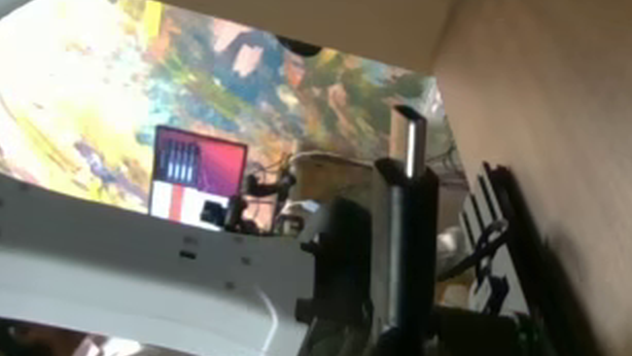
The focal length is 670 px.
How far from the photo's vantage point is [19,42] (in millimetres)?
2461

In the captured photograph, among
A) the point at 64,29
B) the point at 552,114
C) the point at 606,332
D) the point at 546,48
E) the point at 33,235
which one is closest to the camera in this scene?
the point at 33,235

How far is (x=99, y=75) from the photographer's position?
2519 mm

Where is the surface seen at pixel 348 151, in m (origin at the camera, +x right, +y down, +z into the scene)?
(0.139, -0.109, 2.658)

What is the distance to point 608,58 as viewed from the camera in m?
0.414

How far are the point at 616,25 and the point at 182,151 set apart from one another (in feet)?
7.499

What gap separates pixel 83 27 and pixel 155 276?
2272 millimetres

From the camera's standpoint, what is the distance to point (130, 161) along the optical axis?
2.717m

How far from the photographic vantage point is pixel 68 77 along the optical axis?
2.528 m

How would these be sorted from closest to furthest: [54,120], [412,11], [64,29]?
[412,11] < [64,29] < [54,120]

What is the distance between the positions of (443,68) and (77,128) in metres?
2.112

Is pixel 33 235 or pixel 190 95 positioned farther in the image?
pixel 190 95

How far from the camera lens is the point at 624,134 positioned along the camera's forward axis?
0.379m

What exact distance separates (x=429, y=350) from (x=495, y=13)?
2.041 feet

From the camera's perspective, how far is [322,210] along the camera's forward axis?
0.415m

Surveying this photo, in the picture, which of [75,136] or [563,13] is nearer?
[563,13]

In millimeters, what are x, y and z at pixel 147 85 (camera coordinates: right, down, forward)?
(-607, -345, 2536)

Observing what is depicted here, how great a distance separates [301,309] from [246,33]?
2.164m

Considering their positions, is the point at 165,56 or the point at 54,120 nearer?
the point at 165,56

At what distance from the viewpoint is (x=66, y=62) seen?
2.497 metres

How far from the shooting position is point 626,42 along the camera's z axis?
0.394 meters

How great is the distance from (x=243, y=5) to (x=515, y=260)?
532mm

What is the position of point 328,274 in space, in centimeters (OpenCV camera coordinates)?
(0.8, 5.2, 37.0)
